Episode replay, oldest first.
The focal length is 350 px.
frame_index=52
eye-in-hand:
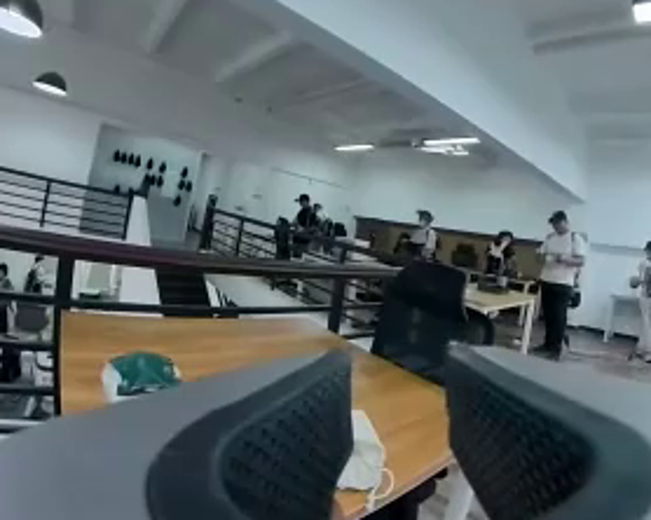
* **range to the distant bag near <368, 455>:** 0.7 meters.
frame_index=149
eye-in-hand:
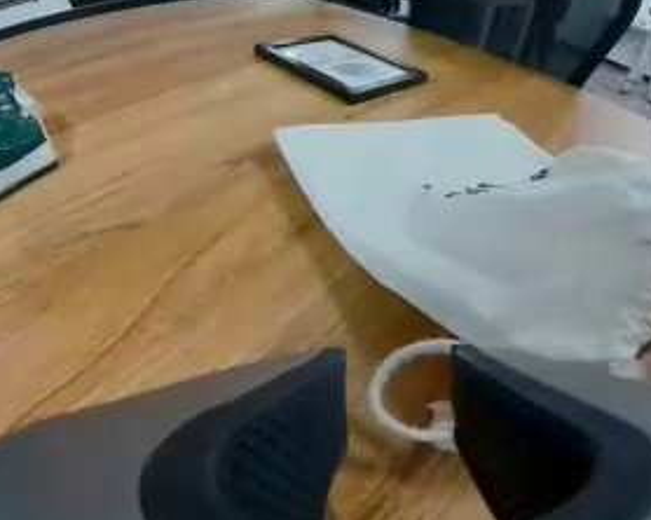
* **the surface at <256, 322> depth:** 0.2 meters.
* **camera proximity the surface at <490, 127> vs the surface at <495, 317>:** The surface at <495, 317>.
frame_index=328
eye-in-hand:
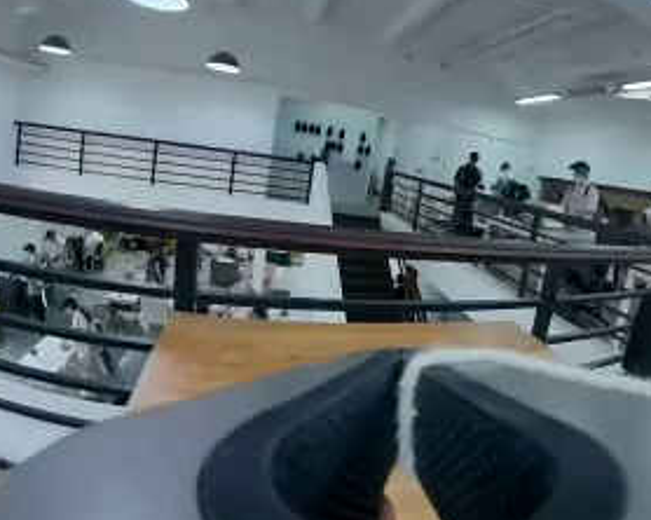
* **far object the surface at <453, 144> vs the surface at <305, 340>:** The surface at <453, 144>.
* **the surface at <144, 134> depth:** 5.6 meters.
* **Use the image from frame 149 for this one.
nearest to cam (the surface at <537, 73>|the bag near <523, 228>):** The bag near <523, 228>.
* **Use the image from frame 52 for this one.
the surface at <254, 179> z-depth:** 6.6 meters.
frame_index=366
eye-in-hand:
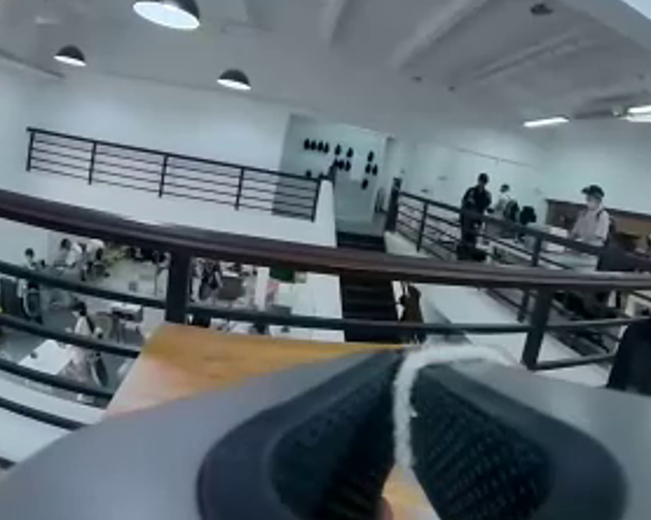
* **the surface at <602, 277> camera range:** 1.2 meters.
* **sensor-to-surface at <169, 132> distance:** 5.7 meters.
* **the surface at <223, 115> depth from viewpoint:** 5.8 meters.
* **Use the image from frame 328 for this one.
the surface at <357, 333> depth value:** 0.9 meters.
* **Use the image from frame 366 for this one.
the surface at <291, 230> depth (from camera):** 5.6 meters.
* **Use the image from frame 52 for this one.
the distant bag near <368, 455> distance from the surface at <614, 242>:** 5.6 meters.
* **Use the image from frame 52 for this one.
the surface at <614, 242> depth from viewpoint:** 4.3 meters.
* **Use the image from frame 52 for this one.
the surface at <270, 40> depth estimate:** 4.4 meters.
